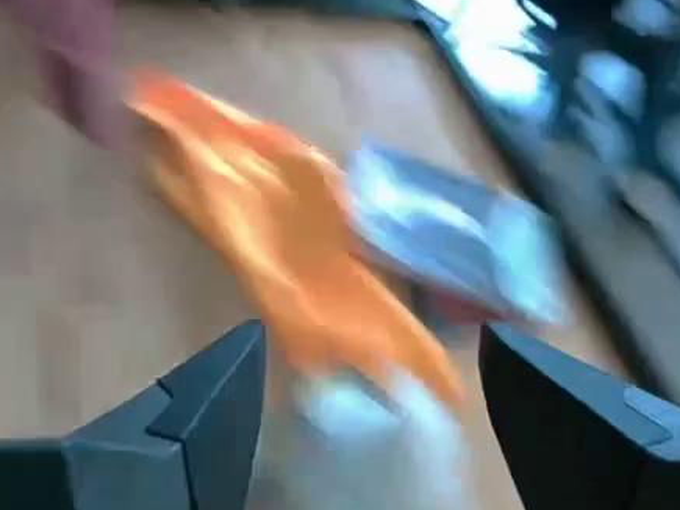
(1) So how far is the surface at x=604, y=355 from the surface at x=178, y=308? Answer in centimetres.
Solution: About 39.9 cm.
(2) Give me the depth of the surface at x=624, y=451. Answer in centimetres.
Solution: About 6.1 cm.
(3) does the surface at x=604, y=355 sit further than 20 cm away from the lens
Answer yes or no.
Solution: Yes.
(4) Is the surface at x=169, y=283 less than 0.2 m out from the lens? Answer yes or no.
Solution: No.
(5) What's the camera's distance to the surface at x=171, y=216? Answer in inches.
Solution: About 17.4 in.
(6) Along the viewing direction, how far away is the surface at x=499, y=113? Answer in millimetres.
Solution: About 650 mm.
